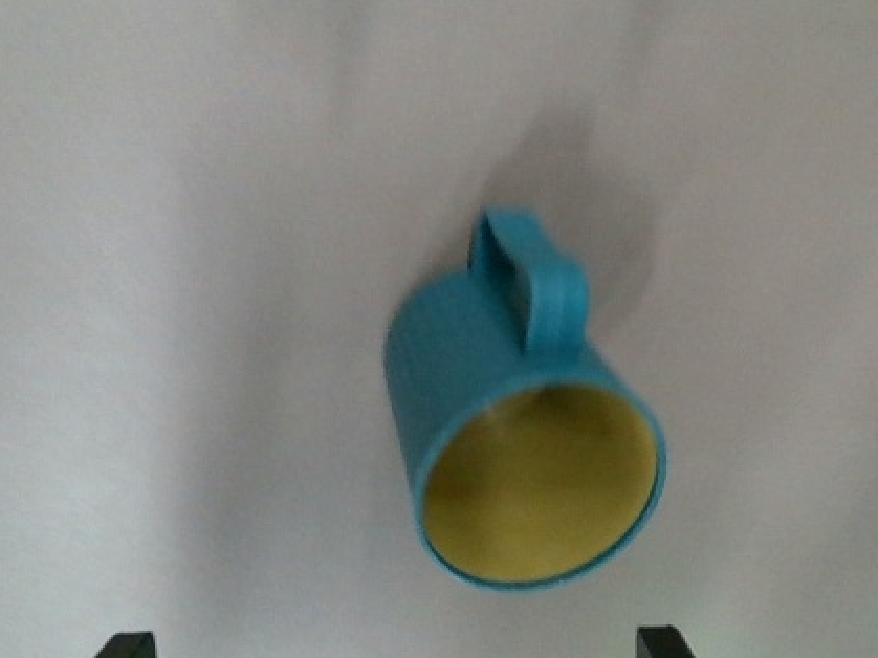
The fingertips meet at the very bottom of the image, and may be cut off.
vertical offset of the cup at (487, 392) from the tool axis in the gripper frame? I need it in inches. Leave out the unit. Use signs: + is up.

+1.5

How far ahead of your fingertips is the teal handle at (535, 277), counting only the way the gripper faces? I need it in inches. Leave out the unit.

2.5

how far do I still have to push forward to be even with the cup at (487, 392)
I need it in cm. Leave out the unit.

6.1

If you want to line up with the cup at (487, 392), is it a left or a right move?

right

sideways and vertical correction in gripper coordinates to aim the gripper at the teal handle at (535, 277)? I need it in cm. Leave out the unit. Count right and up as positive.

[+3.4, +7.0]

